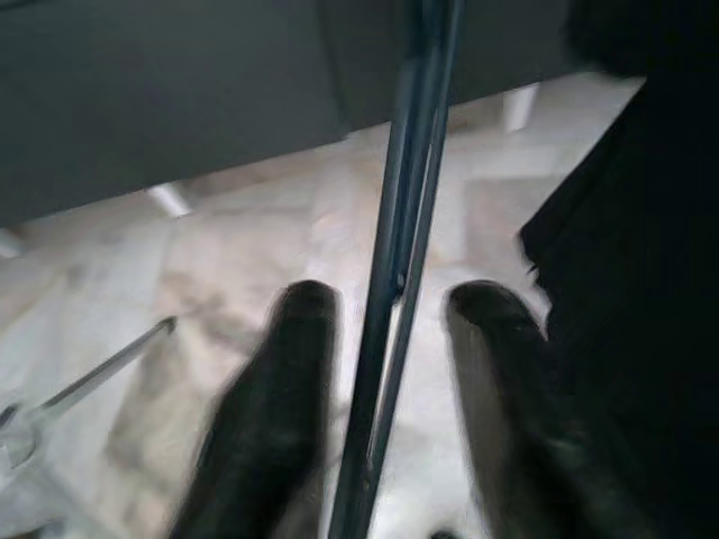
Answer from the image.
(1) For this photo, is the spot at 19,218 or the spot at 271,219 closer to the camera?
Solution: the spot at 19,218
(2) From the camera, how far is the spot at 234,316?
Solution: 89.7 centimetres
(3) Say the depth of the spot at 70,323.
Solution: 93.2 centimetres
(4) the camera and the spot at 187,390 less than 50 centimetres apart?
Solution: no
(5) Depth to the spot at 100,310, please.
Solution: 93.5 centimetres
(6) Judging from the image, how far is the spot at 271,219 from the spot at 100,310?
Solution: 39.7 centimetres
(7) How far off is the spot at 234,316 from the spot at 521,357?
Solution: 87.7 centimetres
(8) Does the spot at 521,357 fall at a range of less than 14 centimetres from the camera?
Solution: yes
